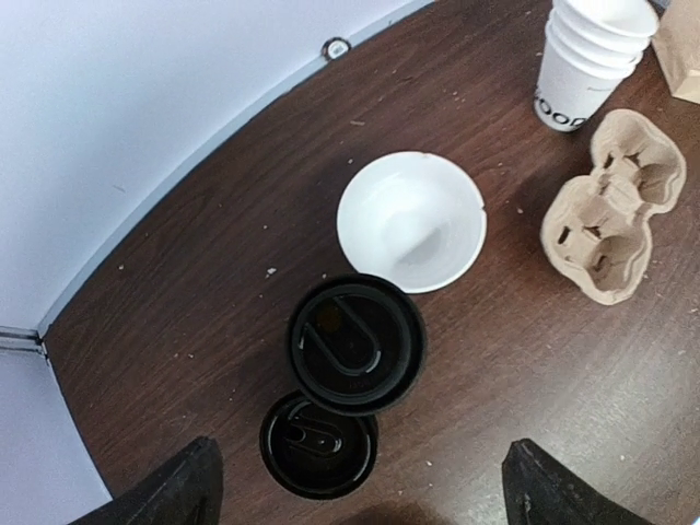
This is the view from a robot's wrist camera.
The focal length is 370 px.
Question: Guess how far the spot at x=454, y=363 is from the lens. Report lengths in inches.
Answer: 12.4 inches

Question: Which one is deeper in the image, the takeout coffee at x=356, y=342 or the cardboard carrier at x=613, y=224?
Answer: The cardboard carrier

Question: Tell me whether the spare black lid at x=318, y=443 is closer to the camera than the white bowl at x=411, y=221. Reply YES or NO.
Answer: YES

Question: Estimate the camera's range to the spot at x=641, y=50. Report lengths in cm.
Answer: 19.7 centimeters

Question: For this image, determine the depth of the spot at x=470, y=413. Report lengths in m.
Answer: 0.302 meters

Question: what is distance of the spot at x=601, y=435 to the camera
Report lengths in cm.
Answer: 27.4 centimeters

